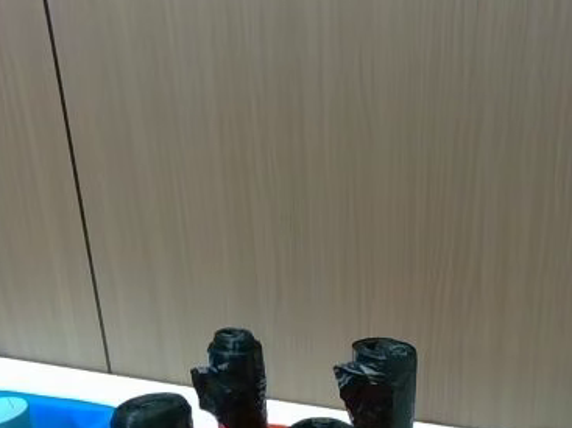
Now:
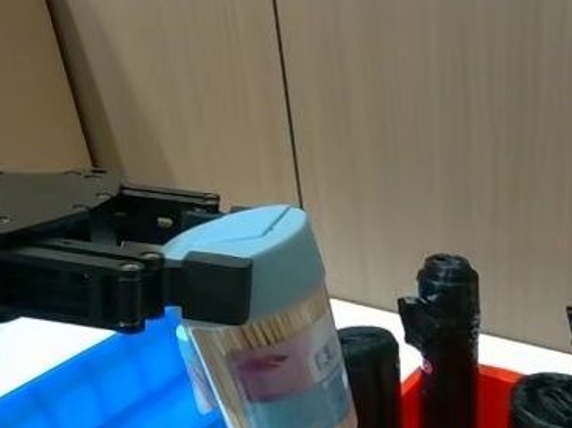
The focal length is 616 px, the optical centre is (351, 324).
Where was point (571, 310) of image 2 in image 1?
[337, 369]
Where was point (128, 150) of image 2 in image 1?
out of view
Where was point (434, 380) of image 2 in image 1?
out of view
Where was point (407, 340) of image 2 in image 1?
[201, 406]
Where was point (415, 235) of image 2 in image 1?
[209, 314]
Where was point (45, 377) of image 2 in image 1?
out of view
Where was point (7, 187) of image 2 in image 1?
out of view
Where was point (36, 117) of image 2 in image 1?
out of view
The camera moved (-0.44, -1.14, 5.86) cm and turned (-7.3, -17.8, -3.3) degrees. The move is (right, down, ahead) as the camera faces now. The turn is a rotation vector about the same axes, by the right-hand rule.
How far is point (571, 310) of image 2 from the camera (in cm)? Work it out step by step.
In image 1: (337, 369)
Lens distortion: small
Corrected for the turn = (337, 369) rotated by (7.3, 17.8, 3.3) degrees = (533, 295)
Parallax in x = 533 - 571 = -38 px
Pixels from centre = 533 - 351 = 182 px
Depth = (focal length · move right - pixels from centre · move ahead) / parallax = (616 · (-0.44) - 182 · 5.86) / (-38) = (-271.04 - 1066.52) / (-38) = -1337.56 / (-38) = 35.2 cm
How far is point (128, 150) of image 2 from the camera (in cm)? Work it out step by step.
In image 1: out of view, so can't triangulate
Estimated depth ≈ 85.1 cm
